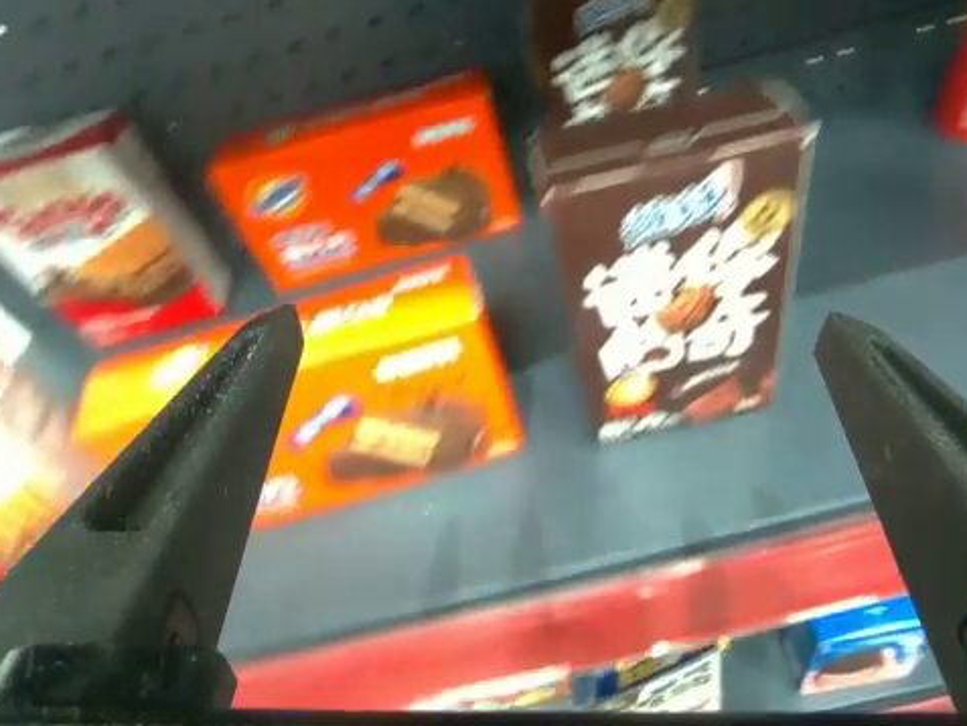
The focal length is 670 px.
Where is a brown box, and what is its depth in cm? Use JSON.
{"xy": [672, 181], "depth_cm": 22.2}
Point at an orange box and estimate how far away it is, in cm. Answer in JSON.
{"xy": [365, 185], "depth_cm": 41.8}
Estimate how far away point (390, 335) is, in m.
0.26
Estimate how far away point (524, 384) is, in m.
0.37
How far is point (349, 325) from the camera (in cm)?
27.0
